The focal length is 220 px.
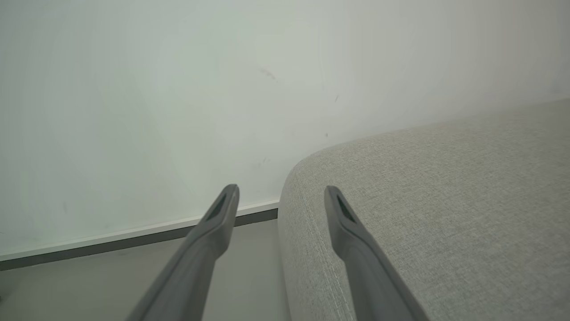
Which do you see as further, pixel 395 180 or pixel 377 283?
pixel 395 180

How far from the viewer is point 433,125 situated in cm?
32.0

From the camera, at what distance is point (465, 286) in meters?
0.13

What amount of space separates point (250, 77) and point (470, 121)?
41.5cm

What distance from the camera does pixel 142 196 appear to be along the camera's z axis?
60.1 cm

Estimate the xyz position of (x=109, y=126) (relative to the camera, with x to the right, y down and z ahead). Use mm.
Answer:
(-404, -119, 493)

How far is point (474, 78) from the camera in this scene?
1.810 feet

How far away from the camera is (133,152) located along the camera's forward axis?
1.748 ft

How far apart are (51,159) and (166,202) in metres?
0.28

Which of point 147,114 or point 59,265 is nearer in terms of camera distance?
point 147,114

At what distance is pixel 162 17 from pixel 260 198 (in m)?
0.48

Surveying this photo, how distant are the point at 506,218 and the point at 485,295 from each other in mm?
71

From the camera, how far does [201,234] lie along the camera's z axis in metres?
0.08

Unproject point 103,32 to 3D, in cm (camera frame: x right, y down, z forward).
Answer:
(-34.9, -28.2, 40.3)

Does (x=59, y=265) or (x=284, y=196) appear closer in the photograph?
(x=284, y=196)

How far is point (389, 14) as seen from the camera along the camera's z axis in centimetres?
45.5

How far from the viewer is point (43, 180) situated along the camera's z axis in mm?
533

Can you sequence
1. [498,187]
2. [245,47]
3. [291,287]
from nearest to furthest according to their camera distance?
[498,187]
[291,287]
[245,47]

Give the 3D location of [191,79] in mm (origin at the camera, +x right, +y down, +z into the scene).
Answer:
(-200, -214, 469)

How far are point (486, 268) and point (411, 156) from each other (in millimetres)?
145

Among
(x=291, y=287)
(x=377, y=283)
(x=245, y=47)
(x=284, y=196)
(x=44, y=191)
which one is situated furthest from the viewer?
(x=44, y=191)

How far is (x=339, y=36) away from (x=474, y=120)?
1.039 feet

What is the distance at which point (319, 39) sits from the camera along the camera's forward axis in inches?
18.30
